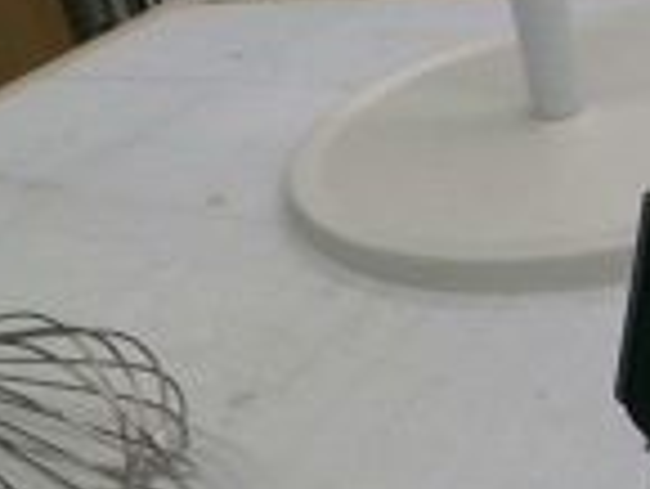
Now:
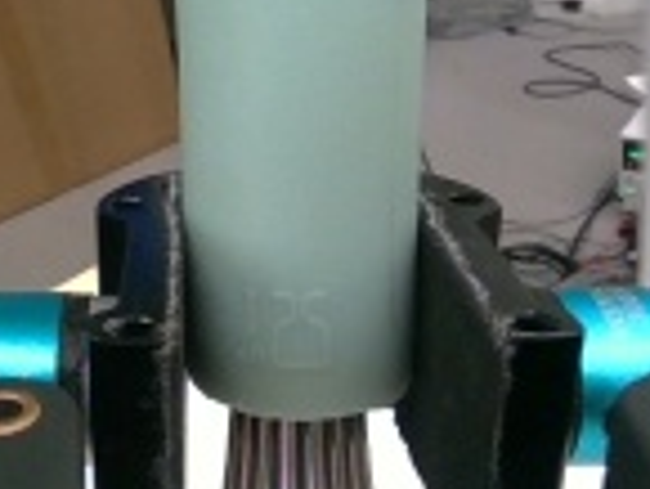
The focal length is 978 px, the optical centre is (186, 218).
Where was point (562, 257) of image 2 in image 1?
hidden
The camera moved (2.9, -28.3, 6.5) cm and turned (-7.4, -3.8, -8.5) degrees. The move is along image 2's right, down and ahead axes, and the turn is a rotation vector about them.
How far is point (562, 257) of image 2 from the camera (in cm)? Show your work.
Match in image 1: hidden, so can't triangulate
Estimated depth ≈ 171.2 cm
